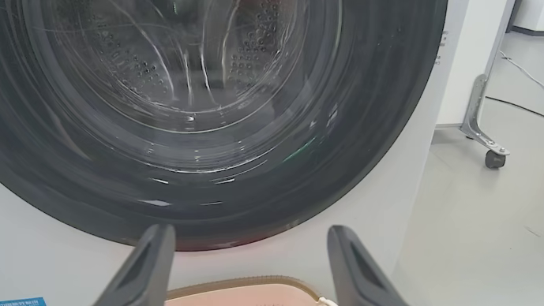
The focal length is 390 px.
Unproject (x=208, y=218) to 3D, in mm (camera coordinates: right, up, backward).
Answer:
(-70, -74, -425)

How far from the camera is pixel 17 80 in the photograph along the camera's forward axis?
1.145 ft

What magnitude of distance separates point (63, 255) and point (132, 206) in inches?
5.20

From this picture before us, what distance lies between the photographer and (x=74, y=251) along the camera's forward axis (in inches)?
17.82

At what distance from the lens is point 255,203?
0.429 meters

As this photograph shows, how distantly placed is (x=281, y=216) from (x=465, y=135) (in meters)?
1.107

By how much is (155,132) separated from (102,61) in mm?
94

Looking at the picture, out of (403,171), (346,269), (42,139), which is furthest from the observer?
(403,171)

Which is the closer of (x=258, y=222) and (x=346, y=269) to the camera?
(x=346, y=269)

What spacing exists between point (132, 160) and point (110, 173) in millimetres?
30

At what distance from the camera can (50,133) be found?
14.52 inches

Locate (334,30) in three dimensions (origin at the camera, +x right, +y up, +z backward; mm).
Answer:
(64, 125, -410)

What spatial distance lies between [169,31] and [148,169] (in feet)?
0.484

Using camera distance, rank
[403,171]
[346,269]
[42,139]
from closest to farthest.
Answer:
1. [346,269]
2. [42,139]
3. [403,171]

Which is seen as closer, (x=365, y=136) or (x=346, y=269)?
(x=346, y=269)

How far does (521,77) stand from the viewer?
204.8cm

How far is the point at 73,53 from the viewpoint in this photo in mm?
383

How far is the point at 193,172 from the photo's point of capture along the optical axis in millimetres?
432

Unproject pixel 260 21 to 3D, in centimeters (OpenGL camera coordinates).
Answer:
(-1.2, 13.6, -41.3)

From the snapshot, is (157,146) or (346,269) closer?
(346,269)

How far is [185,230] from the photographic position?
0.424 metres

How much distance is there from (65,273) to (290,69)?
369 mm

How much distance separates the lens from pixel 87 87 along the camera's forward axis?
40.2 cm
